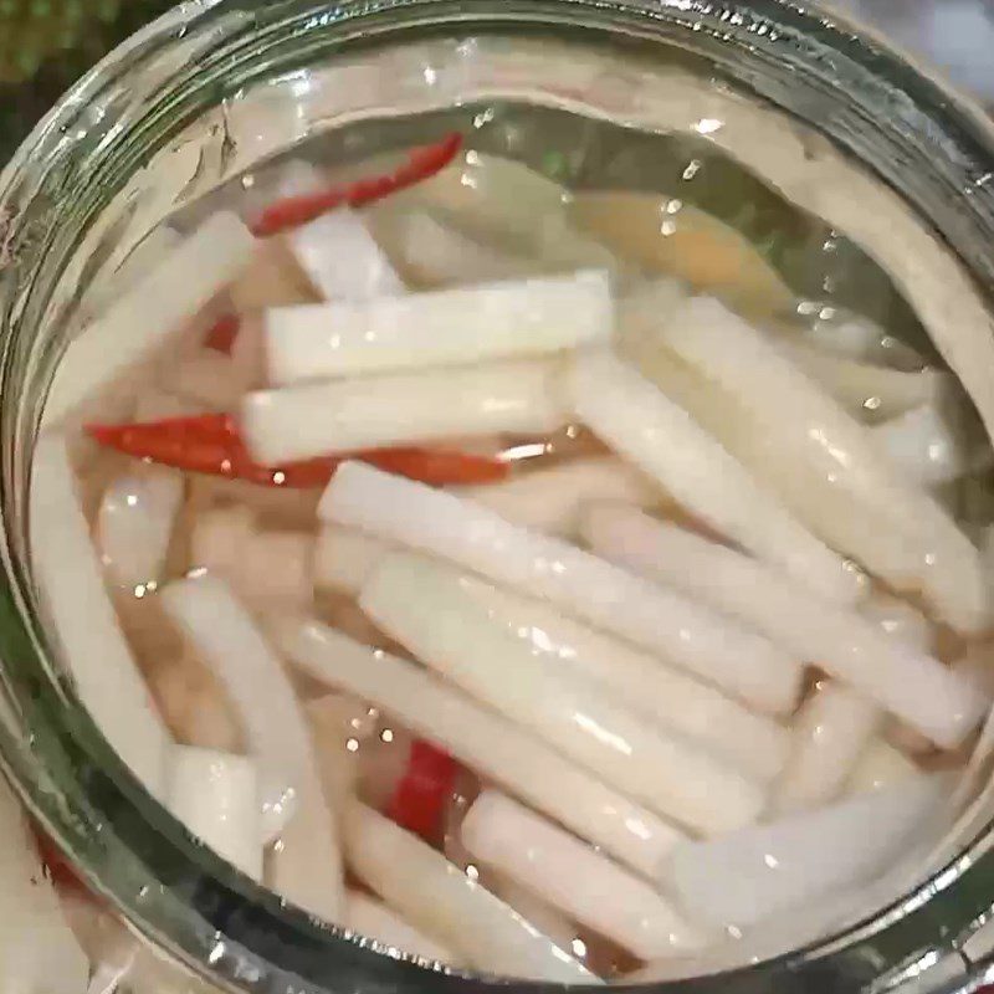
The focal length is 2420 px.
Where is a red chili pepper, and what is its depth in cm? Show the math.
Position in the image: (235, 459)
Endpoints: (86, 429), (503, 474)
Size in pixels = √((503 - 86)² + (474 - 429)²) = 419 px
Real size ≈ 4.2 cm
Depth = focal length · real size / size in pixels = 2420 · 4.2 / 419 = 24.3 cm
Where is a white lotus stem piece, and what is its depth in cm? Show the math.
Position in the image: (565, 582)
Endpoints: (334, 477), (797, 686)
Size in pixels = √((797 - 334)² + (686 - 477)²) = 508 px
Real size ≈ 4.8 cm
Depth = focal length · real size / size in pixels = 2420 · 4.8 / 508 = 22.9 cm
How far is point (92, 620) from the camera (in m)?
0.221
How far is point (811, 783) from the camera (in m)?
0.228
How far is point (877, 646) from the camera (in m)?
0.231
